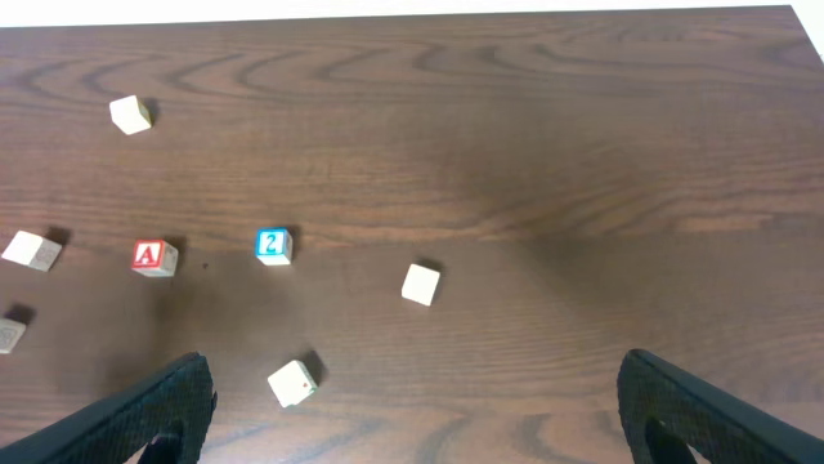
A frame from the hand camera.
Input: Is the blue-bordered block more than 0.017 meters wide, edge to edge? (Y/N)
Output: Y.
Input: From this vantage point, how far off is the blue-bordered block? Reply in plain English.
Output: The estimated depth of the blue-bordered block from the camera is 0.430 meters.
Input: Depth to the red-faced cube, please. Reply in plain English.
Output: The photo places the red-faced cube at a depth of 0.425 meters.
